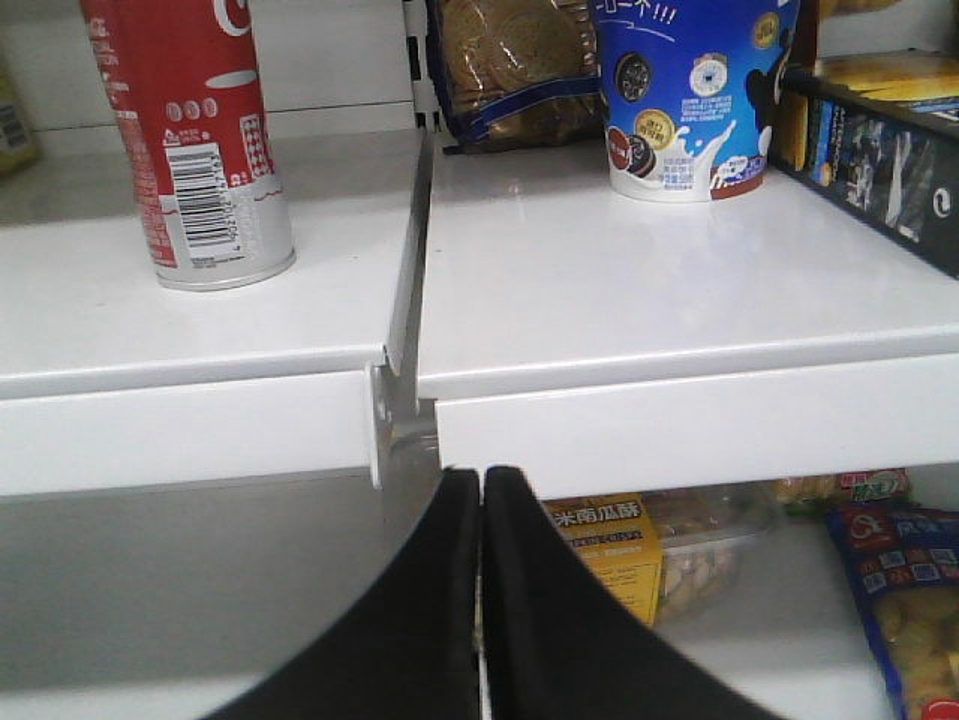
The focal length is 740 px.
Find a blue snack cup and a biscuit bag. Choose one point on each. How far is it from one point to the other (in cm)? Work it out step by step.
Blue snack cup: pixel (697, 96), depth ≈ 29.3 cm
Biscuit bag: pixel (510, 60), depth ≈ 41.1 cm
Offset in the image plane ≈ 8.9 cm
Depth offset = 41.1 - 29.3 = 11.8 cm
Distance = √(offset in the image plane² + depth offset²) = √(8.9² + 11.8²) = 14.8 cm
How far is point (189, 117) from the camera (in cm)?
24.5
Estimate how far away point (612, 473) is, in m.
0.194
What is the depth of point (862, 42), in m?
0.503
